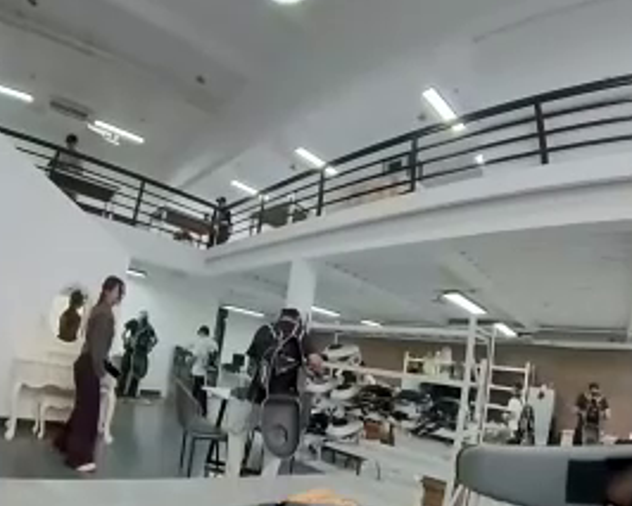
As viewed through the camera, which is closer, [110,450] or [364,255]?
[110,450]

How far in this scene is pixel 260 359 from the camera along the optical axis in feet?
8.29

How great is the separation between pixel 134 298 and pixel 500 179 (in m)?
4.92

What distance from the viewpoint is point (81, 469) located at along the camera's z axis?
6.873ft

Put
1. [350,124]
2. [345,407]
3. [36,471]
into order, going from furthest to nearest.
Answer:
[350,124] > [345,407] > [36,471]

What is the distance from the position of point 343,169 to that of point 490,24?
253.5 centimetres

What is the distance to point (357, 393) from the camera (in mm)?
3429

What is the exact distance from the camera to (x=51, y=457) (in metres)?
2.13

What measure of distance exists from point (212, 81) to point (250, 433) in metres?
5.17

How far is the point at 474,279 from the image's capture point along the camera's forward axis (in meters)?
4.43

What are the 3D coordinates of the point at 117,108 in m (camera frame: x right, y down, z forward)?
(-3.378, -2.681, 5.714)

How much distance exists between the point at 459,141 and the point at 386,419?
2911 mm

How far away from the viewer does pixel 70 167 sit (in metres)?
4.47

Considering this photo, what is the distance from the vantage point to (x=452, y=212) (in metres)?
3.14

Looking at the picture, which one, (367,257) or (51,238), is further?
(367,257)

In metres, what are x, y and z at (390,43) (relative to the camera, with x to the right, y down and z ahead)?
(0.981, -2.713, 4.466)

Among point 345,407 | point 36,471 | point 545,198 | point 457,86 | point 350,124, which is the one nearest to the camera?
point 36,471

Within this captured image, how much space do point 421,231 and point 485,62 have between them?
264.5 centimetres

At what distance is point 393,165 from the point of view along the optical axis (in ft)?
13.57

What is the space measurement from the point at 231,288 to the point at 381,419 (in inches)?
142.67

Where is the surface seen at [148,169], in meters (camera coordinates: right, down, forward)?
(-3.184, -1.706, 6.560)

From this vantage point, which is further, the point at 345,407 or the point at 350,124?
the point at 350,124

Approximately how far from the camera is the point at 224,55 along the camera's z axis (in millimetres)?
4967
